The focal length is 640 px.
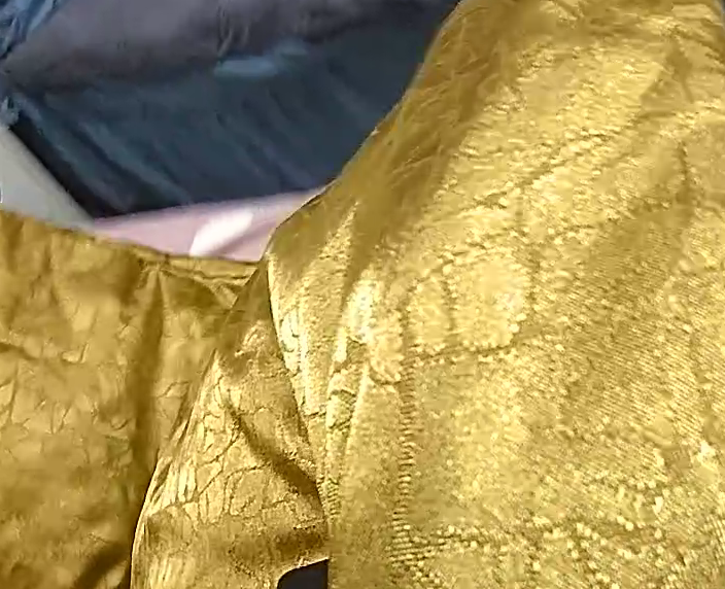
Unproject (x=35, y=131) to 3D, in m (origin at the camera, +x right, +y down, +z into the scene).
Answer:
(-1.021, -0.527, 1.743)

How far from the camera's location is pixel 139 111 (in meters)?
1.47

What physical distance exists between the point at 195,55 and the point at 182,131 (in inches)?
11.29

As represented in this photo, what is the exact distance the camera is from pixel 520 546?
0.06 meters

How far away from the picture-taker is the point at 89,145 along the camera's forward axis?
1.71 meters

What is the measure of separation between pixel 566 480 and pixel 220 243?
25.83 inches

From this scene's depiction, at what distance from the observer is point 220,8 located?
108.2cm

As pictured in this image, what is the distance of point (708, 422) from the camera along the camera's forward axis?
0.06 metres

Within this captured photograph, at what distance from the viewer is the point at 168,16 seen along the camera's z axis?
118.8cm

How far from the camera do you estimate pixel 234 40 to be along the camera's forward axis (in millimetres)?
1110

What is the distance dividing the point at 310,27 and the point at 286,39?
2.80 inches

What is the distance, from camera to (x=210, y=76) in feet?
4.05

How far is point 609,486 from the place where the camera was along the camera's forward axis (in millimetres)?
60

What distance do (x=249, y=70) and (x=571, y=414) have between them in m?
1.21

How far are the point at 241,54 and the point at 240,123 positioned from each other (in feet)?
0.69

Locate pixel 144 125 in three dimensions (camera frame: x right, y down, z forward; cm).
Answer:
(-55.6, -43.9, 151.1)

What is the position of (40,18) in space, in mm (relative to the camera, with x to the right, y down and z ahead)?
(-970, -848, 1595)
